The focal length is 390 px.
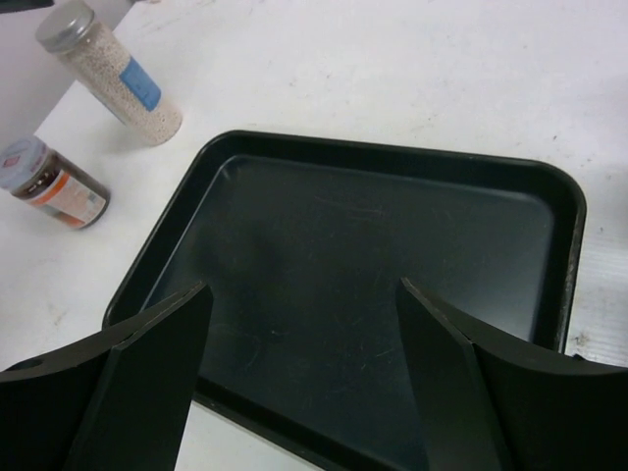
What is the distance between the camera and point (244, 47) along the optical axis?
506mm

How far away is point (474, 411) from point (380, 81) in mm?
375

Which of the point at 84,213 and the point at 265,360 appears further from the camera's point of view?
the point at 84,213

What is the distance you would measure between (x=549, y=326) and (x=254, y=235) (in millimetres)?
238

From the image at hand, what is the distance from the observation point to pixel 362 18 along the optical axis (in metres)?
0.454

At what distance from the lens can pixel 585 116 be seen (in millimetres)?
303

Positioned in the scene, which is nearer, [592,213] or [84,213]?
[592,213]

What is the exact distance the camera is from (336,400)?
0.263 metres

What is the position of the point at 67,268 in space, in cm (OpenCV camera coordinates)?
(-27.2, 3.2, 41.8)

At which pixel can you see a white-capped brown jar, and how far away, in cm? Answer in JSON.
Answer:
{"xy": [54, 181], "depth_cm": 38.6}

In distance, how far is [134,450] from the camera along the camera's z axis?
3.43 inches

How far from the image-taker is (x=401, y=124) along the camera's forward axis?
0.360m

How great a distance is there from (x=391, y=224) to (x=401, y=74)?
17.5 cm

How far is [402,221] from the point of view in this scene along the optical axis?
311 mm

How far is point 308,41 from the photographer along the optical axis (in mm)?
466

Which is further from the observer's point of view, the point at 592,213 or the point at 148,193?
the point at 148,193

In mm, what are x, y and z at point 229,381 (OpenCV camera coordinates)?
(-66, 109, 294)

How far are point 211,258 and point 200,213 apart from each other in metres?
0.058
